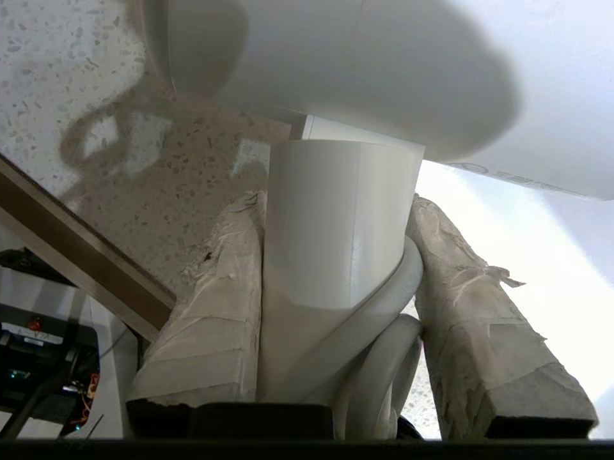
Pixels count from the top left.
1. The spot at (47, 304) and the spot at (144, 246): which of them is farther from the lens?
spot at (47, 304)
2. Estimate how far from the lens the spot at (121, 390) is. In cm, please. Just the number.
89.8
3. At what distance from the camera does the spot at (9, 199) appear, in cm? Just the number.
62.7
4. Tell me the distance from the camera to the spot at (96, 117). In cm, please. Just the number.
22.6
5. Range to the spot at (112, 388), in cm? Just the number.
89.5
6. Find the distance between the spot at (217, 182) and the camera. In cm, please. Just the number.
24.3
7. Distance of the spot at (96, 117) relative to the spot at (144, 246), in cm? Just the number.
7.9
